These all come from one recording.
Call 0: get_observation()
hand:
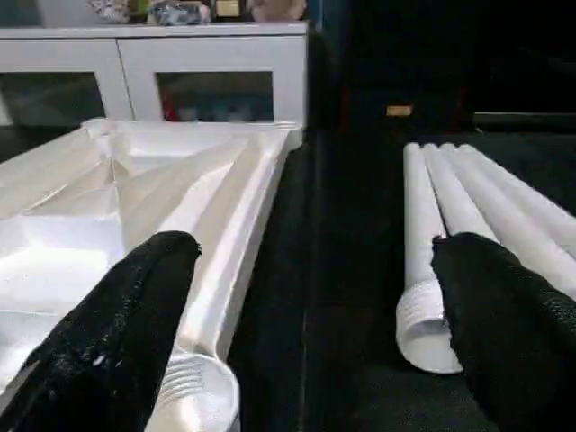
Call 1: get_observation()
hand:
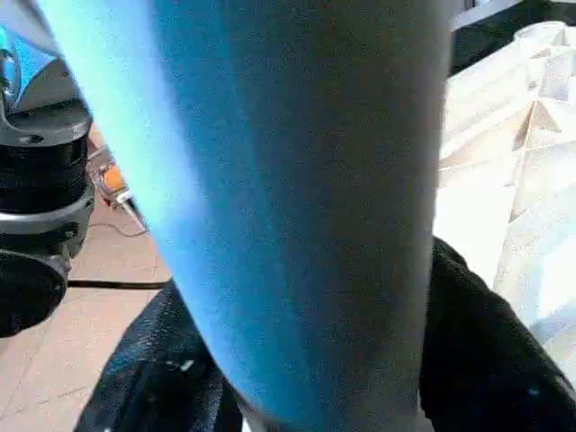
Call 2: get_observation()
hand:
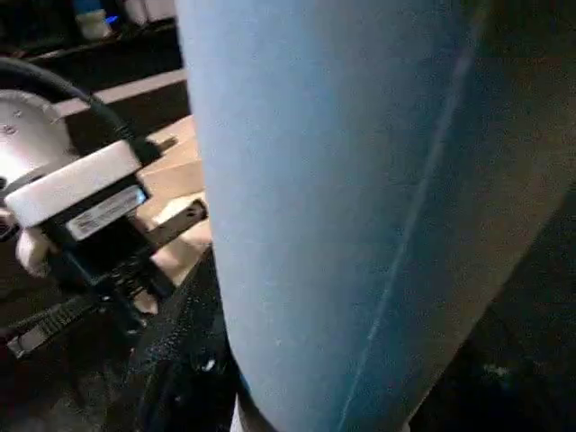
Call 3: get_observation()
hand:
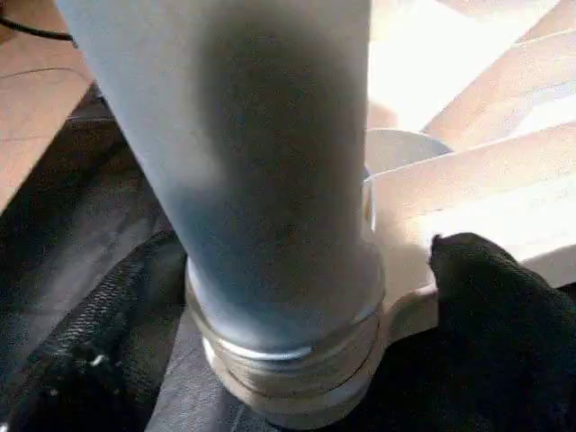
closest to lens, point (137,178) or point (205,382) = point (205,382)
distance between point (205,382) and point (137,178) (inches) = 5.8
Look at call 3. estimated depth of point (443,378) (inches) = 5.7
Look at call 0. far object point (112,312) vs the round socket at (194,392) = round socket at (194,392)
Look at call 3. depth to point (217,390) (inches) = 5.9
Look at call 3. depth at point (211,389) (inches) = 5.9
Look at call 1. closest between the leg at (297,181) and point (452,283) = leg at (297,181)
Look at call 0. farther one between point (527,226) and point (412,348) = point (527,226)
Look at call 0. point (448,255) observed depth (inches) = 3.5
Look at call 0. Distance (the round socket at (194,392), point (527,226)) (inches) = 14.1
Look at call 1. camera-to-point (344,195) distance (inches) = 1.7
